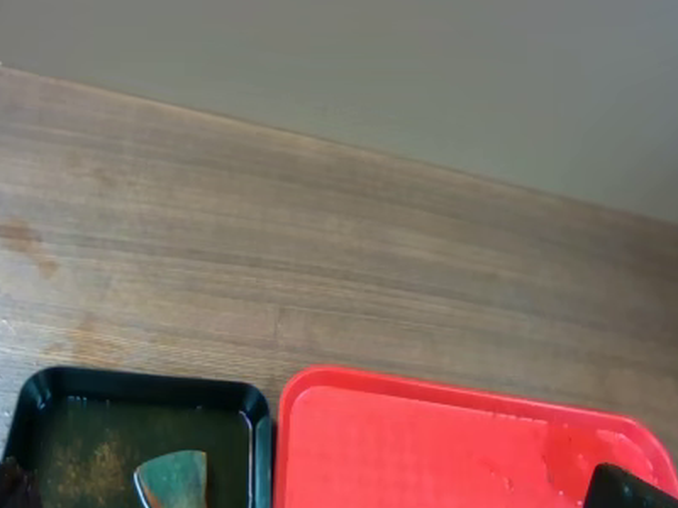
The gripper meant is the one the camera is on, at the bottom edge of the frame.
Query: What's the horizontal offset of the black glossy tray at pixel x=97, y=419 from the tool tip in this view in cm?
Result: Left: 16.9 cm
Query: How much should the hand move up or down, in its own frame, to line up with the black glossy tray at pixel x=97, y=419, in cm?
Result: Down: 20.3 cm
